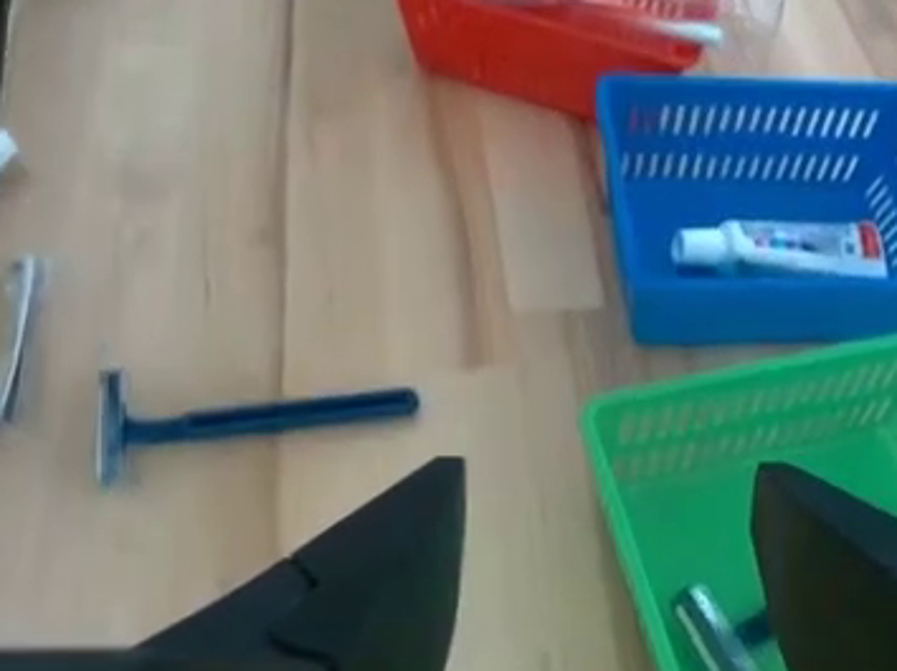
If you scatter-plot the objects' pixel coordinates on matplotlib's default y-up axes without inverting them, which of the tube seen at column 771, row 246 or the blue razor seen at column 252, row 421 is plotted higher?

the blue razor

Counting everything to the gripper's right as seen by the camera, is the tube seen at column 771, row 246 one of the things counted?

yes

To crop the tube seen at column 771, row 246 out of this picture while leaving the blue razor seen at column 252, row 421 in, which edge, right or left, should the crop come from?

right

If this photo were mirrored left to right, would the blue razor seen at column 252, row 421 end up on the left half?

no

